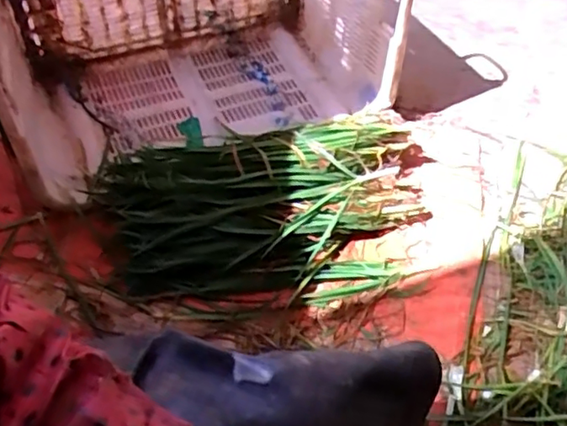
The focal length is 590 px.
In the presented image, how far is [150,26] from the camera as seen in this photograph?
1138 mm

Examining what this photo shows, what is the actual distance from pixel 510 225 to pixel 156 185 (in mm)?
610

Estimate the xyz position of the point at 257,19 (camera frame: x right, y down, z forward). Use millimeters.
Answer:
(-53, -398, 1216)

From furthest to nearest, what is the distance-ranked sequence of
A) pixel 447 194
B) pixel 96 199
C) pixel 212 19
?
1. pixel 212 19
2. pixel 447 194
3. pixel 96 199

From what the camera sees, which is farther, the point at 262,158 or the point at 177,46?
the point at 177,46

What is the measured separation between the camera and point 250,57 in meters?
1.203

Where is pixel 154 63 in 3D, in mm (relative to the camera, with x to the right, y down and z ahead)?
(-259, -299, 1183)

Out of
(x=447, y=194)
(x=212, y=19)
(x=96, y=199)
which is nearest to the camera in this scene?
(x=96, y=199)

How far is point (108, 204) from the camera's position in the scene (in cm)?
95.2

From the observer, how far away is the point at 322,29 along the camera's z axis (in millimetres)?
1177

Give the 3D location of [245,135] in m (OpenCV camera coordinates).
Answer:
(-0.066, -0.135, 1.021)

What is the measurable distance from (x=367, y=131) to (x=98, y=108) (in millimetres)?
496

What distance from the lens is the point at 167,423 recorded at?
431 millimetres

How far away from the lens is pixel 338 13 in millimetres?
1139

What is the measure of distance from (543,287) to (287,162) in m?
0.463

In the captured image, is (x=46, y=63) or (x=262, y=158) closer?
(x=262, y=158)

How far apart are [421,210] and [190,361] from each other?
0.632 metres

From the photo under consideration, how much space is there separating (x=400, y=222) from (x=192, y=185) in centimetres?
35.6

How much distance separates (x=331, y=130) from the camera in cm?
100.1

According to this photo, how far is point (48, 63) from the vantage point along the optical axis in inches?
43.31

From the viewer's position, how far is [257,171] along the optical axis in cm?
95.8

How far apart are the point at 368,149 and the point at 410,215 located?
0.134m
